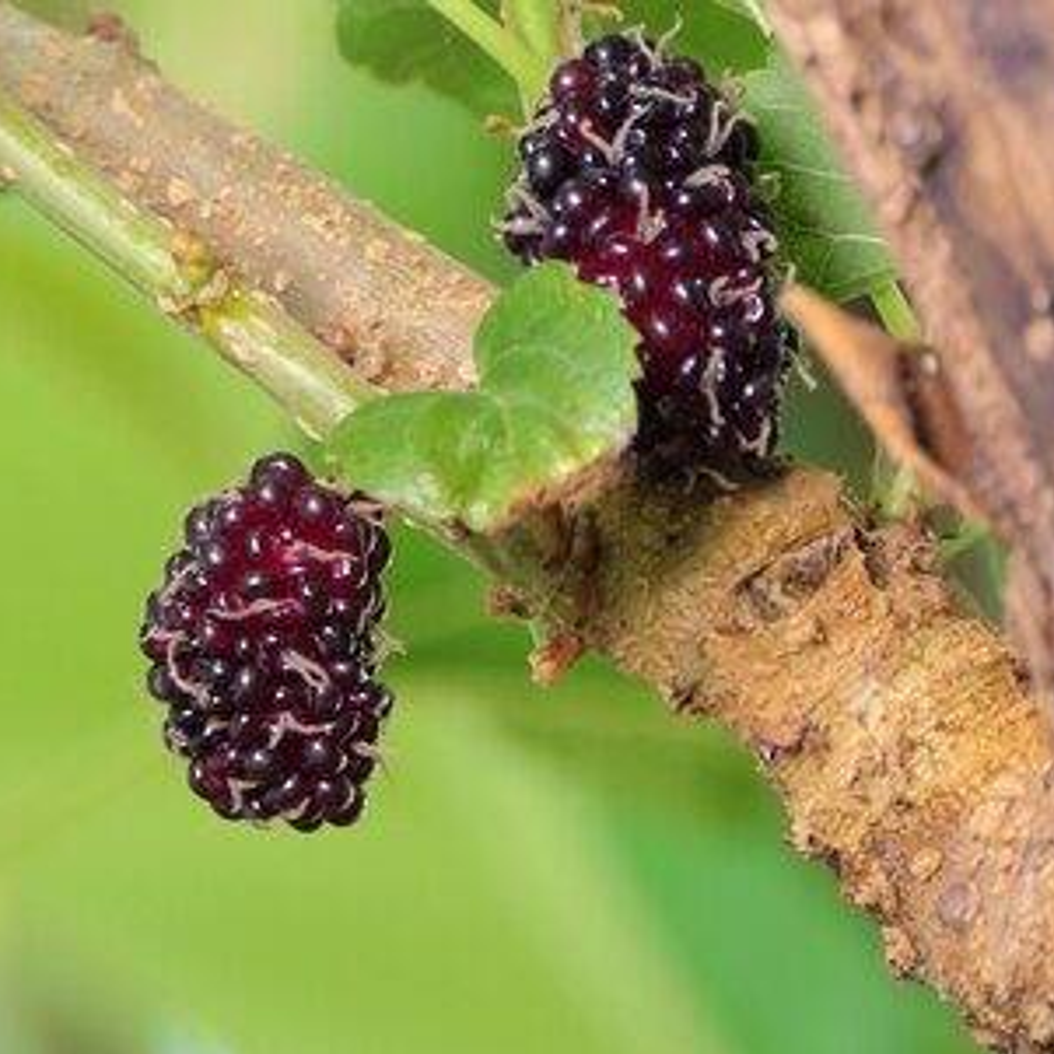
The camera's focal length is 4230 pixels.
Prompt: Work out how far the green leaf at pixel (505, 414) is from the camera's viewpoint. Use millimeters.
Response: 228 millimeters.

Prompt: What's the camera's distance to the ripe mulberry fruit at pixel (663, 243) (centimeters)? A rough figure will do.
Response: 24 centimeters.

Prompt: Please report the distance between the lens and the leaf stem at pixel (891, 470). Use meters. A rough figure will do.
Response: 0.25 meters.

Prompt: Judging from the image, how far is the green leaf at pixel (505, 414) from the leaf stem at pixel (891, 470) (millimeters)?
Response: 31 millimeters.

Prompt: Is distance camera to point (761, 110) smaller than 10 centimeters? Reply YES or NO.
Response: NO.

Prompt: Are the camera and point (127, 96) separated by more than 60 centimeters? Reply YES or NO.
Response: NO.

